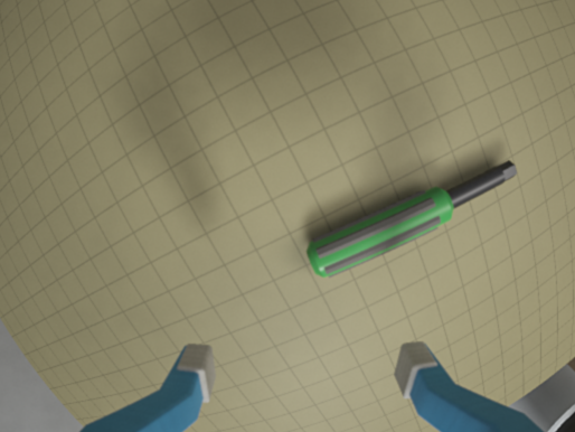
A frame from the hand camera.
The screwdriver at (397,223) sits 135 millimeters from the camera.
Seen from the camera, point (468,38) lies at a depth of 132 millimeters.
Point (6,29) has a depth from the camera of 128 millimeters.
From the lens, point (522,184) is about 149 millimeters away.
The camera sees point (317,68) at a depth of 139 millimeters.
